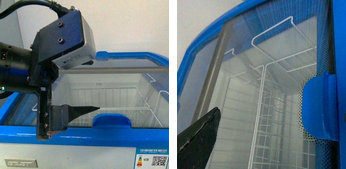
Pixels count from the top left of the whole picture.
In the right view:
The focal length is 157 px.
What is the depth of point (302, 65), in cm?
48.1
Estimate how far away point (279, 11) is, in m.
0.34
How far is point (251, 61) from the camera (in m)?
0.52
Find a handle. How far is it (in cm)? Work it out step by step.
Location: (319, 106)
Opposite edges: (318, 75), (320, 138)
Size in pixels = √((320 − 318)² + (138 − 75)²) = 63 px
Actual size ≈ 7.7 cm
Distance from the camera = focal length × actual size ÷ size in pixels = 157 × 7.7 ÷ 63 = 19.2 cm
